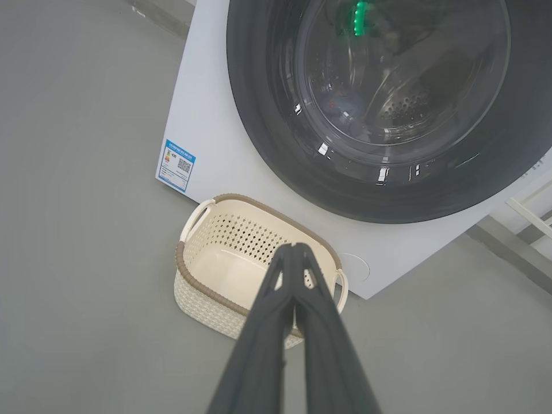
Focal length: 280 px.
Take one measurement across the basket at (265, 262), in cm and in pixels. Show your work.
Actual size ≈ 22.5 cm
Edges: (227, 335), (289, 219)
Apparent size = sqrt((289 - 227)^2 + (335 - 219)^2) = 132 px
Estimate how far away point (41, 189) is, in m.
0.47
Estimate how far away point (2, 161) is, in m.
0.47
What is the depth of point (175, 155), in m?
0.54
